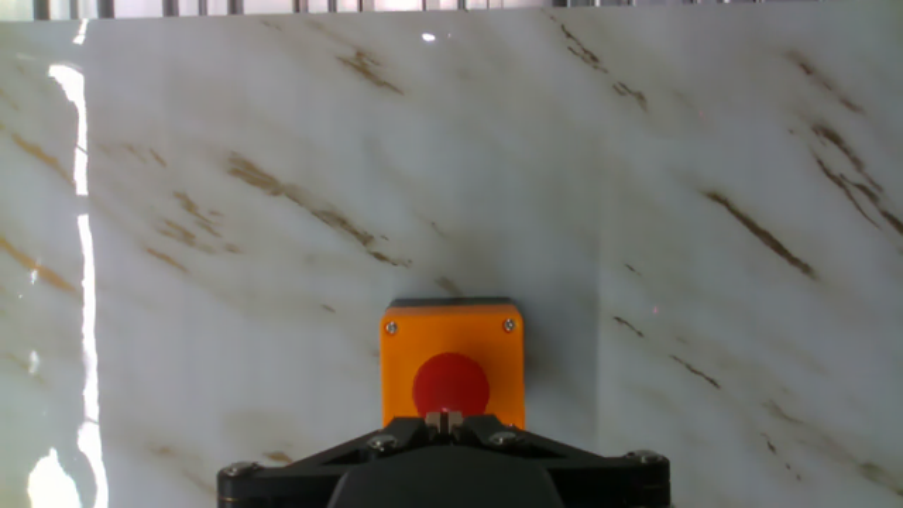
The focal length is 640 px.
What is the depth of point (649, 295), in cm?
39.5
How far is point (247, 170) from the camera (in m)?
0.387
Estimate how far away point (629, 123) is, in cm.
38.7
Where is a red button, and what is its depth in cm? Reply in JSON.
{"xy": [449, 380], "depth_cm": 31.1}
